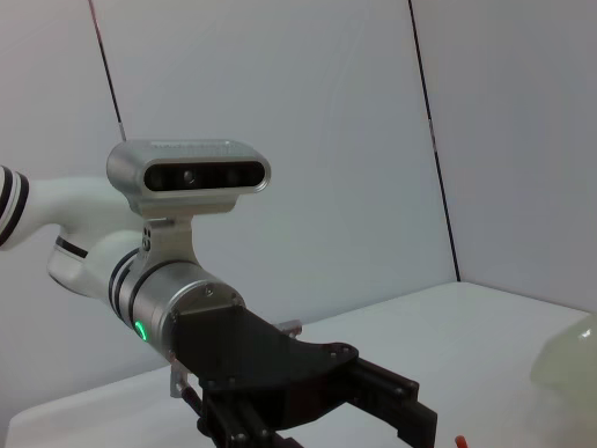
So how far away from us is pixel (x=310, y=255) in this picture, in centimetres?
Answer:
around 92.7 centimetres
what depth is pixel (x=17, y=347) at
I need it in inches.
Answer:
around 32.3 inches
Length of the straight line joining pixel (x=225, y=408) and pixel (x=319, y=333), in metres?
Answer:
around 0.565 metres
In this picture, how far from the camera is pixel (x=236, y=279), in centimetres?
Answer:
around 90.0 centimetres
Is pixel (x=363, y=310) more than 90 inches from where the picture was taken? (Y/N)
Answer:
N
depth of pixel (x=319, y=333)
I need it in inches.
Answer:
around 34.2 inches
